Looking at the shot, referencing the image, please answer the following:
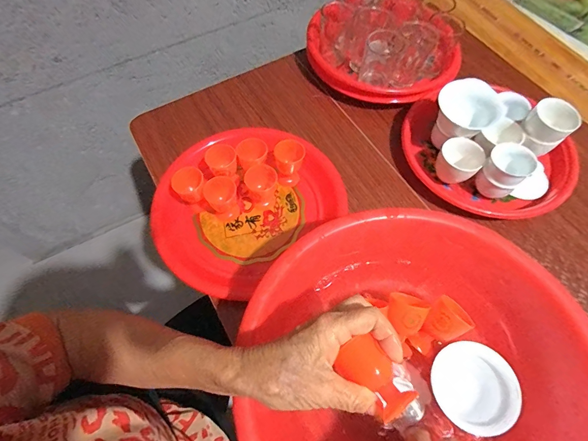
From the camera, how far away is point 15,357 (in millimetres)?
236

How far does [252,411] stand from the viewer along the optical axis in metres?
0.28

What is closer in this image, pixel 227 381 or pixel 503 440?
pixel 227 381

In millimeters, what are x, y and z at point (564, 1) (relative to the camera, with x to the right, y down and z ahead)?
(585, -474, 767)

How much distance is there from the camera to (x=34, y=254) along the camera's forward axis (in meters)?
0.98

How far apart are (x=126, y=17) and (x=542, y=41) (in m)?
0.82

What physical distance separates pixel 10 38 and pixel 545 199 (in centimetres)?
87.4

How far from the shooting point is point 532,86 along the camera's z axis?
2.105ft

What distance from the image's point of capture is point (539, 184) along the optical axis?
48.7cm

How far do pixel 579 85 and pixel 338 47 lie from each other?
0.46 metres

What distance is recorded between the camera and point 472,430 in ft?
1.02

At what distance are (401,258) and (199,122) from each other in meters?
0.39

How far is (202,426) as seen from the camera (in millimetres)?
411

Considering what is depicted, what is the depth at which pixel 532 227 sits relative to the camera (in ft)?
1.51

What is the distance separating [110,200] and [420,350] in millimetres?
926

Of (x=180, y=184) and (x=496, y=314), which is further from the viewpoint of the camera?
(x=180, y=184)

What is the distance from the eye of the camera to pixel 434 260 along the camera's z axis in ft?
1.28

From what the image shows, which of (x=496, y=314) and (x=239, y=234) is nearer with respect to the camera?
(x=496, y=314)

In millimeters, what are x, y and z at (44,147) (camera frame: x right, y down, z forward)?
(-558, -163, 730)

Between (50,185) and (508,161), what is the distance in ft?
3.13

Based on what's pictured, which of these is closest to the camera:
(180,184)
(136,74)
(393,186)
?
(180,184)

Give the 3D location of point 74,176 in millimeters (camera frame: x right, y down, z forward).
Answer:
(-553, -110, 821)

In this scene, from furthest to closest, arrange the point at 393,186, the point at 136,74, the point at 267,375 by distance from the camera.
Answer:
the point at 136,74 > the point at 393,186 > the point at 267,375
